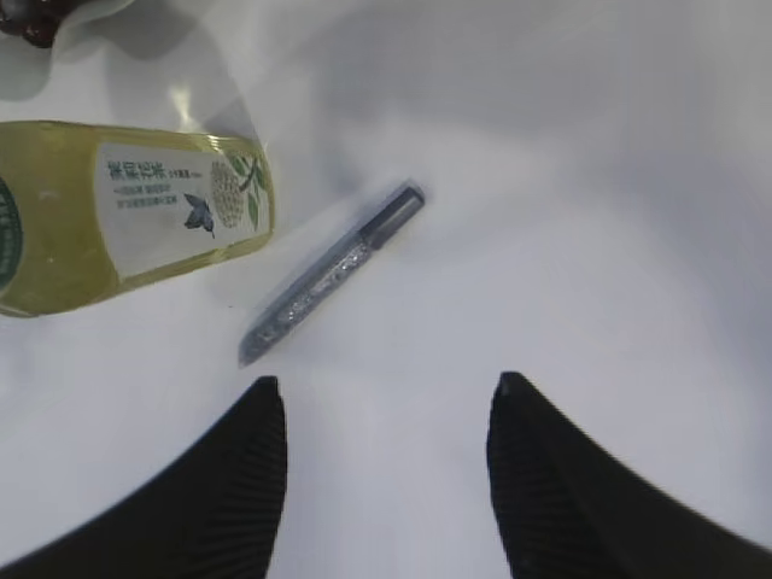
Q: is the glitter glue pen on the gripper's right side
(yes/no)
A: No
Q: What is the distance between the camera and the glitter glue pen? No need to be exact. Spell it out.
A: Twenty-nine centimetres
